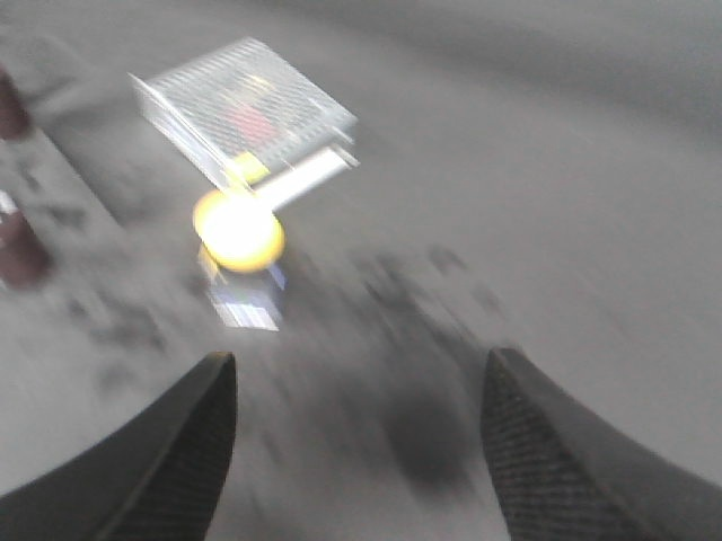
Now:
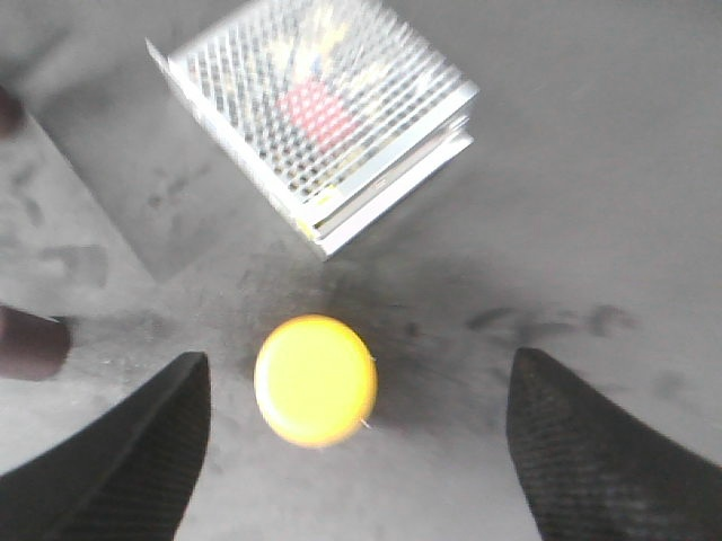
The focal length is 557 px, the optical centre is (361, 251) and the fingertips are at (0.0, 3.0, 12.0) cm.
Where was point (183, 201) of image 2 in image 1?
[146, 181]
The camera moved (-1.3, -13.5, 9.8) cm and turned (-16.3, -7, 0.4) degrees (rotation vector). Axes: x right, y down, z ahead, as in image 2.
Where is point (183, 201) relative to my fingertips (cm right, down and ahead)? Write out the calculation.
Same point in image 1: (146, 181)
Lens distortion: small
Corrected for the turn = (146, 181) rotated by (16.3, 7, -0.4) degrees = (207, 17)
Disparity in y = 17 − 201 = -184 px
Pixels from centre = 17 − 251 = -234 px
Depth = (focal length × move down − pixels from centre × move ahead) ÷ disparity = (557 × (-13.5) − (-234) × 9.8) ÷ (-184) = (-7519.5 − (-2293.2)) ÷ (-184) = -5226.3 ÷ (-184) = 28.4 cm
Right of the camera = (x − centre x) × depth ÷ focal length = (183 − 361) × 28.4 ÷ 557 = -9.1 cm
Down from the camera = (y − centre y) × depth ÷ focal length = (201 − 251) × 28.4 ÷ 557 = -2.5 cm
From the fingertips = (right, down, depth) − fingertips = (-9.1, -2.5, 28.4) − (0.0, 3.0, 12.0) = (-9.1, -5.5, 16.4) cm
Would the fingertips close on that exact spot? no
